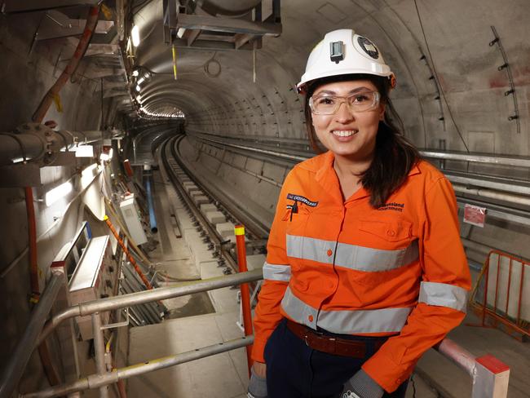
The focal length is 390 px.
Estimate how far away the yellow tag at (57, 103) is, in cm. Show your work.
Edge pixels: (55, 93), (60, 112)
Physical size ≈ 17.1 cm
Apparent size = √((60 - 55)² + (112 - 93)²) = 20 px
Distance from the camera = focal length × physical size / apparent size = 390 × 17.1 / 20 = 333.5 cm
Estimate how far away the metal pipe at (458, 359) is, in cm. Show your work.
Edge pixels: (435, 345), (474, 375)
Physical size ≈ 19.0 cm
Apparent size = √((474 - 435)² + (375 - 345)²) = 49 px
Distance from the camera = focal length × physical size / apparent size = 390 × 19.0 / 49 = 151.2 cm
